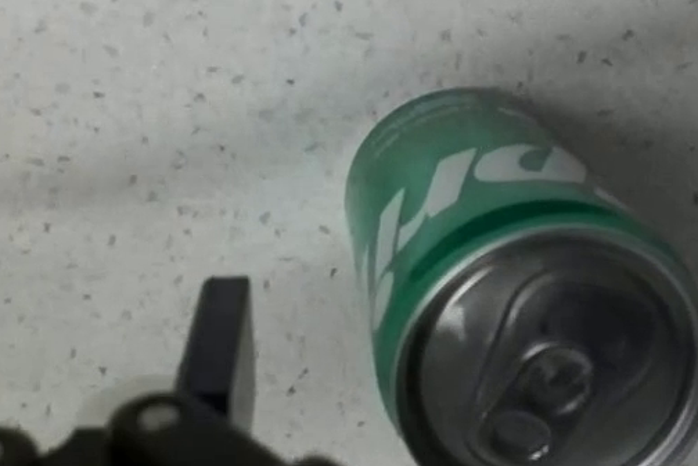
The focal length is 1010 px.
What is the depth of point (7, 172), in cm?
25.6
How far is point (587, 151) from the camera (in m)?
0.262
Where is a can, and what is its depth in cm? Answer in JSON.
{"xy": [543, 337], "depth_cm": 16.3}
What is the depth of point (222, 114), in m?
0.254
